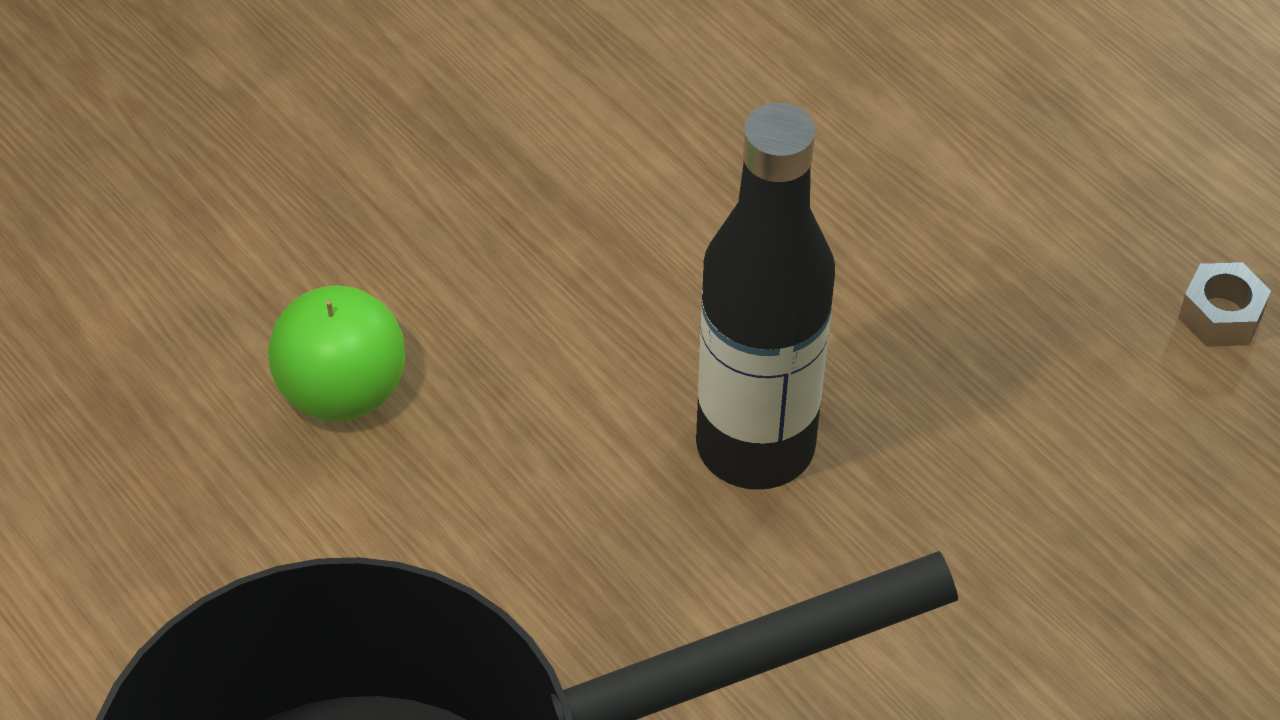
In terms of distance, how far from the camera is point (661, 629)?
1169 millimetres

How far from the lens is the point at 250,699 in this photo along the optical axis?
1115 millimetres

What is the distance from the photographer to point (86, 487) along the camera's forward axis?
1.21m

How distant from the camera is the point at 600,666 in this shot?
1.16 m

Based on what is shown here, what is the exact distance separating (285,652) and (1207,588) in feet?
1.44

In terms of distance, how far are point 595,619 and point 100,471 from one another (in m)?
0.26

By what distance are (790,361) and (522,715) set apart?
20.2 centimetres

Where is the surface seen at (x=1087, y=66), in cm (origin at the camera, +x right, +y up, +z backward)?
(25.1, 16.5, -138.7)

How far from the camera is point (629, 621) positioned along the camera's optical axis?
117.1 cm

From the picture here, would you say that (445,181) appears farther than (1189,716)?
Yes

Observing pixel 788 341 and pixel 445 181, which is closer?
pixel 788 341

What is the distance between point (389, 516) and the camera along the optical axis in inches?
47.46

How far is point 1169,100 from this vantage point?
1.37 meters

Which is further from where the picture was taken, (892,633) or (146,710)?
(892,633)

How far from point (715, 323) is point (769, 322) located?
0.03 meters

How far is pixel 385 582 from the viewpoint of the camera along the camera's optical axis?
1.06 metres

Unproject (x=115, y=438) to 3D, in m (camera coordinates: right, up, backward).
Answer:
(-0.261, -0.039, -1.232)

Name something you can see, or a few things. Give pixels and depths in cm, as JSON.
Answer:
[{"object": "nut", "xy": [1231, 289], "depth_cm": 128.1}]
